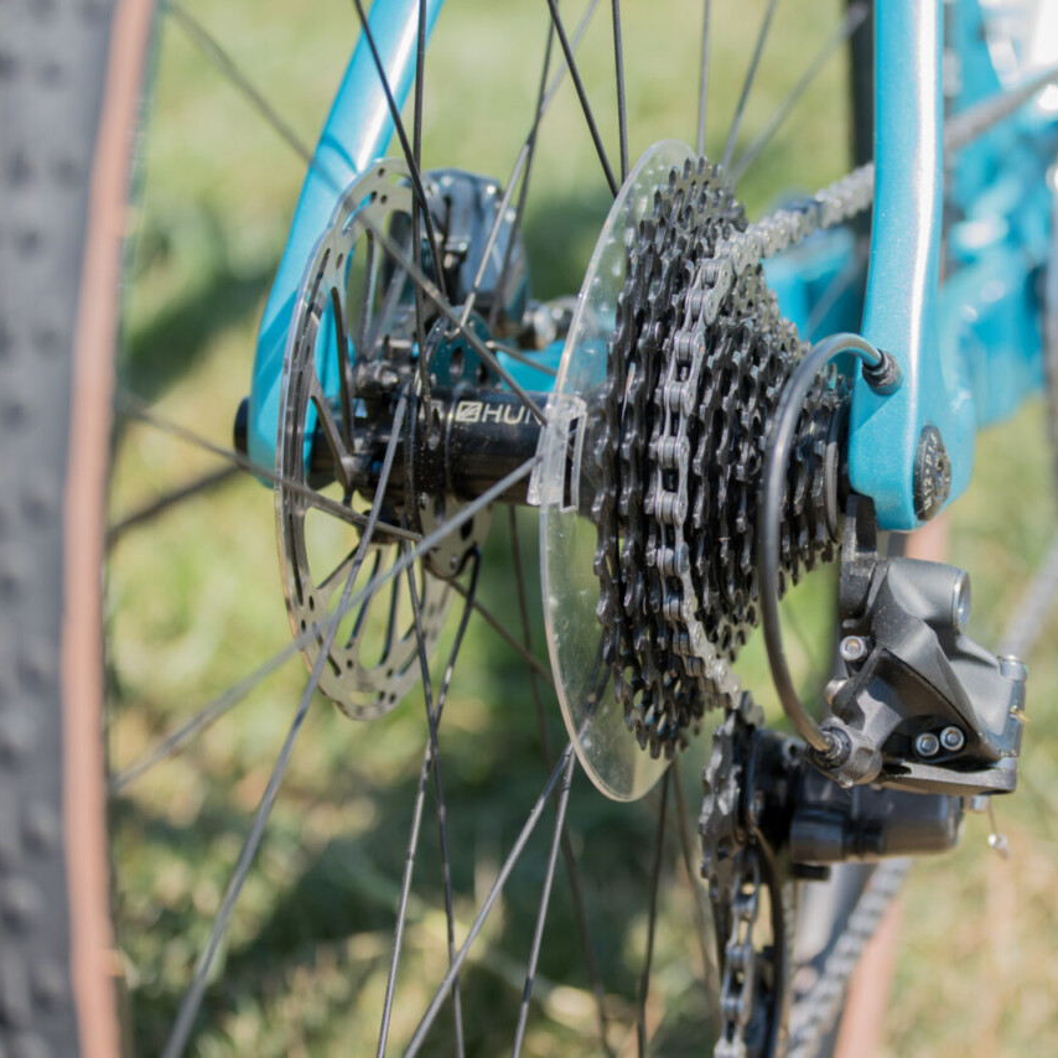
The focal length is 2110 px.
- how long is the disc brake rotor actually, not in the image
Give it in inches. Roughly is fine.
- 6 inches or so.
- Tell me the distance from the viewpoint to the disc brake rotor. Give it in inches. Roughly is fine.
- It's about 23 inches away.
